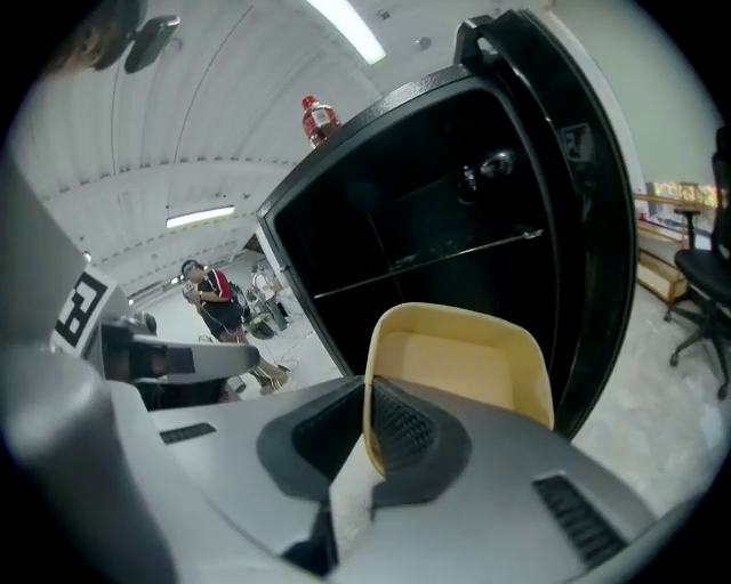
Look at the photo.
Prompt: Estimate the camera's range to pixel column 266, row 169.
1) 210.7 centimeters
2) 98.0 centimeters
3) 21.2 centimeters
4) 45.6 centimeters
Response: 1)

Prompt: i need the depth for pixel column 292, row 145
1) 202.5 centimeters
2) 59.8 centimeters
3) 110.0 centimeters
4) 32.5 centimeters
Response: 1)

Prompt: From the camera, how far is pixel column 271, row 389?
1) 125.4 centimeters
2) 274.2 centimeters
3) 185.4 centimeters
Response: 1)

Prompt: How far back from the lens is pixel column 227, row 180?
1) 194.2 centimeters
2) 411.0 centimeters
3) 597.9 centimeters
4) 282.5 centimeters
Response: 1)

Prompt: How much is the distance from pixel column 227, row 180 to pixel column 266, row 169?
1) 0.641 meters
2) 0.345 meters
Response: 1)

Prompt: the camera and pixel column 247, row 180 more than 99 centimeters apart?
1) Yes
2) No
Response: 1)

